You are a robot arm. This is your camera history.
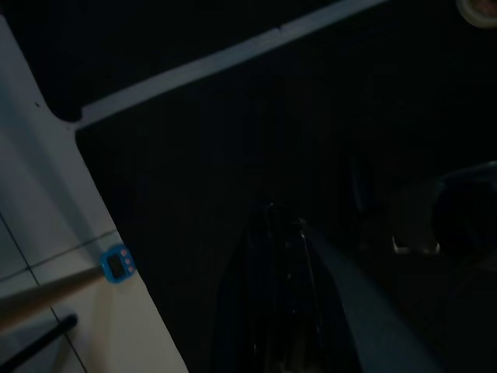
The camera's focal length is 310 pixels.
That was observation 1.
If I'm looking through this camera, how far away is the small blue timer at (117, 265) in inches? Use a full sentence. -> Along the camera's viewing axis, the small blue timer at (117, 265) is 23.4 inches out.
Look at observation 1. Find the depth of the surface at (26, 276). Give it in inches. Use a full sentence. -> The distance between the lens and the surface at (26, 276) is 23.4 inches.
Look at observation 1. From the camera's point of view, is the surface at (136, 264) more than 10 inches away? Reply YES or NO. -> YES.
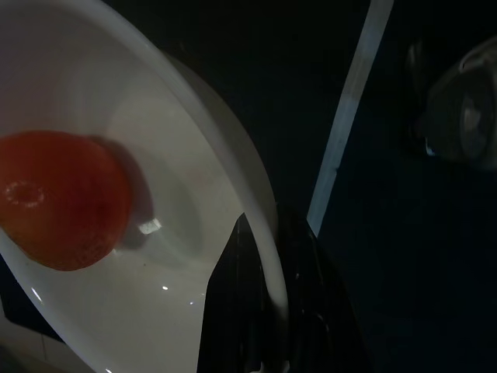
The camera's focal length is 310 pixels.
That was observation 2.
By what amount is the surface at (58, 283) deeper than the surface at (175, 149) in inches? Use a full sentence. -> Depth-wise, the surface at (58, 283) exceeds the surface at (175, 149) by 1.5 inches.
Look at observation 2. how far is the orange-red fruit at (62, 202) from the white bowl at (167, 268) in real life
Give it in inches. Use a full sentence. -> From the white bowl at (167, 268) to the orange-red fruit at (62, 202) it is 2.4 inches.
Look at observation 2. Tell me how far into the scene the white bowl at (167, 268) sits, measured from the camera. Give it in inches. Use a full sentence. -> In camera coordinates, the white bowl at (167, 268) has a depth of 6.0 inches.
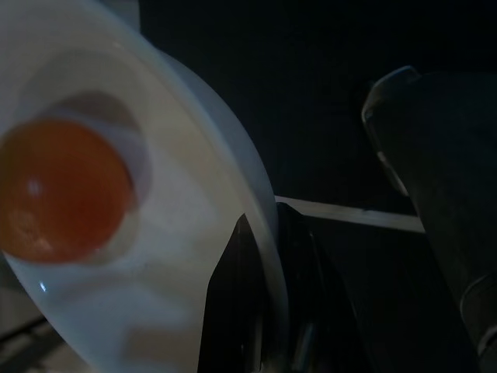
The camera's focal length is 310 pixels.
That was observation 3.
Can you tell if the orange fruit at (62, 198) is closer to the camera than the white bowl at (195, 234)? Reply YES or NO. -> YES.
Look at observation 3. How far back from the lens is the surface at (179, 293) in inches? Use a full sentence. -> The distance between the camera and the surface at (179, 293) comes out to 5.8 inches.
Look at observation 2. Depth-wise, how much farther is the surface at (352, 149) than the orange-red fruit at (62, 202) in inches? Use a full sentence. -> The distance from the camera to the surface at (352, 149) exceeds that to the orange-red fruit at (62, 202) by 17.6 inches.
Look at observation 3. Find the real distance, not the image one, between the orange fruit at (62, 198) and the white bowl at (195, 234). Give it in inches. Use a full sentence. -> Taking depth into account, the orange fruit at (62, 198) and the white bowl at (195, 234) are 2.1 inches apart.
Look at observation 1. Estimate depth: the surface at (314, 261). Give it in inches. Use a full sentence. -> The camera is separated from the surface at (314, 261) by 2.8 inches.
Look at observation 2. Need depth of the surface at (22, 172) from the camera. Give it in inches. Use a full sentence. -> Measured from the camera, the surface at (22, 172) is 3.9 inches away.
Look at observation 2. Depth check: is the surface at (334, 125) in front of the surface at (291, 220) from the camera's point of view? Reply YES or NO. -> NO.
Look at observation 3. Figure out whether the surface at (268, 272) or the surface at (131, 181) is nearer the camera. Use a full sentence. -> Of the two, the surface at (131, 181) and the surface at (268, 272), the one nearest the camera is the surface at (268, 272).
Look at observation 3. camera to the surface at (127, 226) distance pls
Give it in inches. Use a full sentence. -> The surface at (127, 226) lies at roughly 5.7 inches from the camera.
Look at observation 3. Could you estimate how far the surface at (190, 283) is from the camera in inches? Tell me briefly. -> The depth of the surface at (190, 283) is 5.7 inches.
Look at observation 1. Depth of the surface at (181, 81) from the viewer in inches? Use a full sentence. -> Measured from the camera, the surface at (181, 81) is 21.5 inches away.
